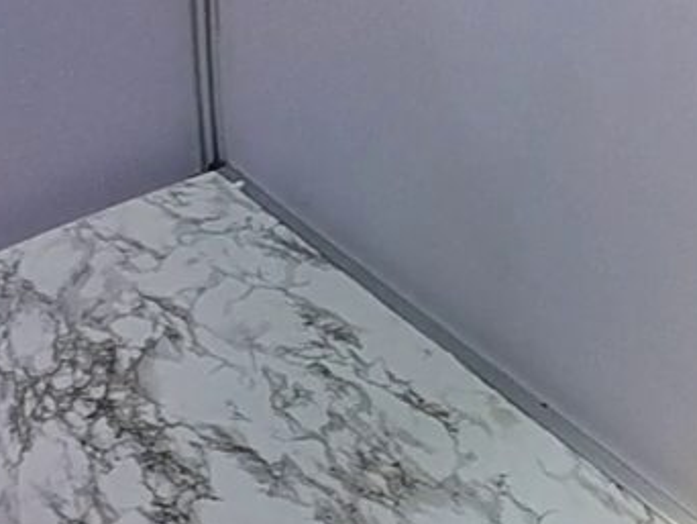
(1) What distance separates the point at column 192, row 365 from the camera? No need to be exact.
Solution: 69 cm from the camera.
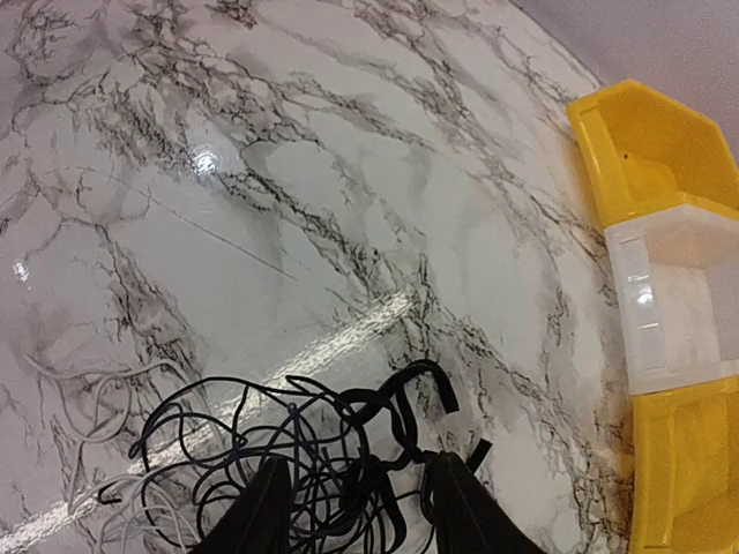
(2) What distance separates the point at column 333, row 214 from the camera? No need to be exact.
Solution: 25 cm from the camera.
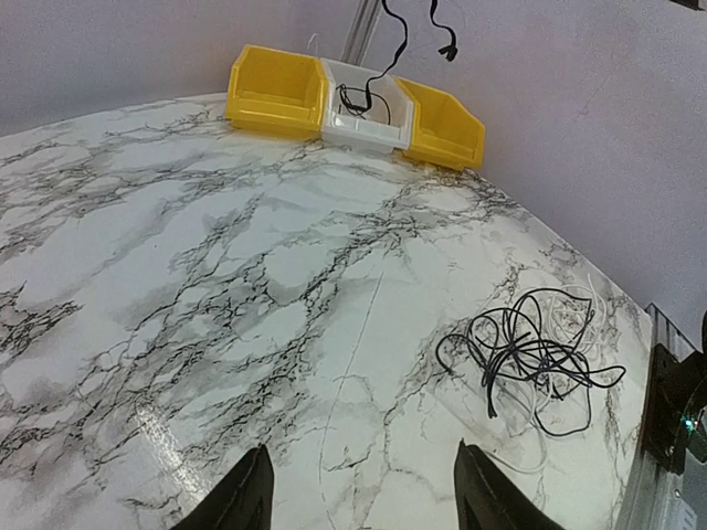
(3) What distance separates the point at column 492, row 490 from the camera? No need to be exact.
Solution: 7 cm from the camera.
